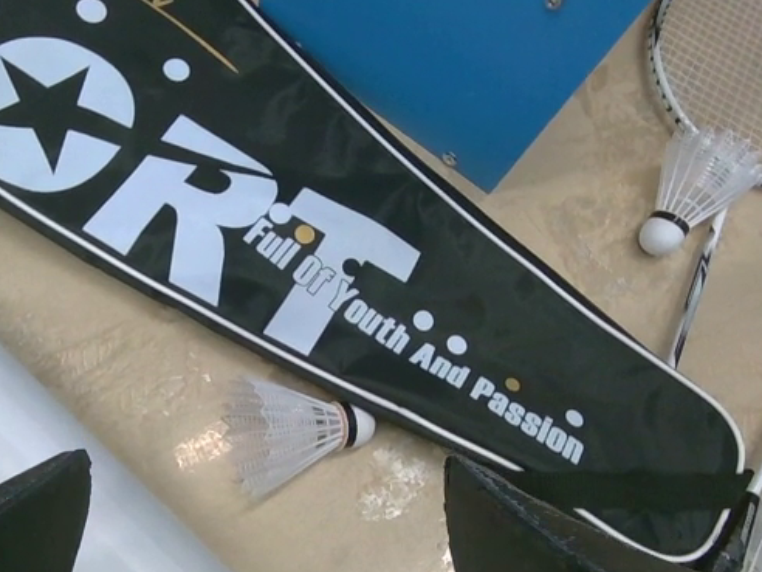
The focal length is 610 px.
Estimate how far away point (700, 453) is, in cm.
33.0
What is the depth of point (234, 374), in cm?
34.8
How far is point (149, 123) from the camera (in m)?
0.361
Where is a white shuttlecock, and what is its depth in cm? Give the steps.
Pixel: (713, 165)
Edge pixels: (664, 154), (712, 215)
Size in the image = √((712 - 664)² + (215 - 154)²) = 78 px
True size ≈ 5.2 cm
Depth = focal length × true size / size in the image = 610 × 5.2 / 78 = 40.7 cm
